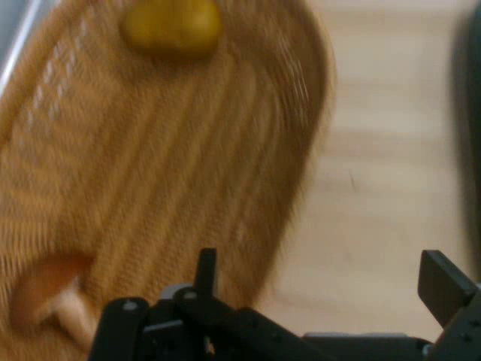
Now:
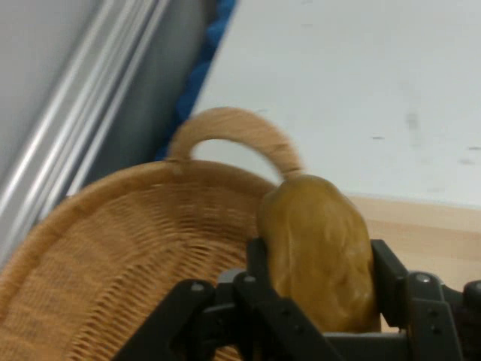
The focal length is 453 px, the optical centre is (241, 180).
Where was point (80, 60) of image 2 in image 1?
out of view
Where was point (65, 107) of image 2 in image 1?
out of view
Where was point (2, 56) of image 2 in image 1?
out of view
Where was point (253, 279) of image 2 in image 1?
on the gripper
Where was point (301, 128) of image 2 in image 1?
out of view
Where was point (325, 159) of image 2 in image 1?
out of view
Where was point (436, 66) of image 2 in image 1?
out of view
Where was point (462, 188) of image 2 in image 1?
out of view
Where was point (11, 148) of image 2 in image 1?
out of view
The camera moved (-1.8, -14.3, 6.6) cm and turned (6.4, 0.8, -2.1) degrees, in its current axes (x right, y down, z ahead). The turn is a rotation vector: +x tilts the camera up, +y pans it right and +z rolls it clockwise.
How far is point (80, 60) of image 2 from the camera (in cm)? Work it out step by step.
Match in image 1: out of view, so can't triangulate
Depth by eye ≈ 55.7 cm
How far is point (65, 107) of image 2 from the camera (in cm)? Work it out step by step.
Match in image 1: out of view, so can't triangulate
Depth by eye ≈ 53.1 cm
